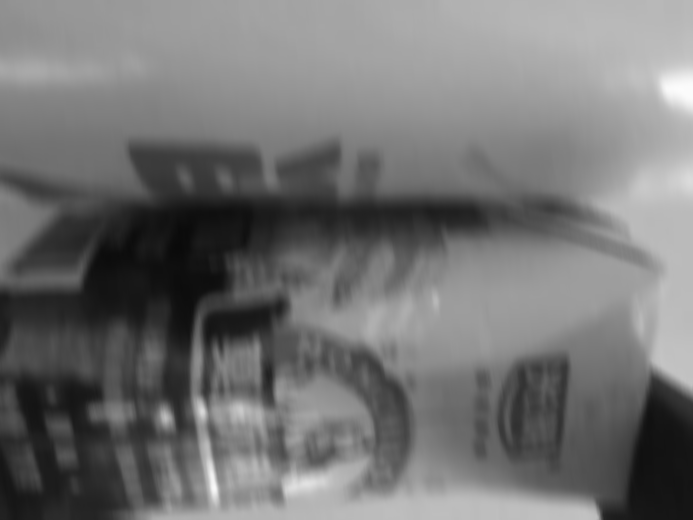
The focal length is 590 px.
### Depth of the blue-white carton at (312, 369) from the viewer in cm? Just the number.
7.2

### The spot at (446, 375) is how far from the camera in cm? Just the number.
7.3

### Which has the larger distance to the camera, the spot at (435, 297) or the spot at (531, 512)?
spot at (531, 512)

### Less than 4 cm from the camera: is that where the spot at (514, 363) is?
No.

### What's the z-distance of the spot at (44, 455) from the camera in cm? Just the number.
7.4

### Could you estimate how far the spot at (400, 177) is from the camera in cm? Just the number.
7.1

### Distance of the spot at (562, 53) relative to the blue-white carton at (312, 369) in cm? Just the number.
4.5

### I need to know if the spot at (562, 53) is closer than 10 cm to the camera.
Yes.

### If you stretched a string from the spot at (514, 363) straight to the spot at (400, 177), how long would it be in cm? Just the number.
2.6

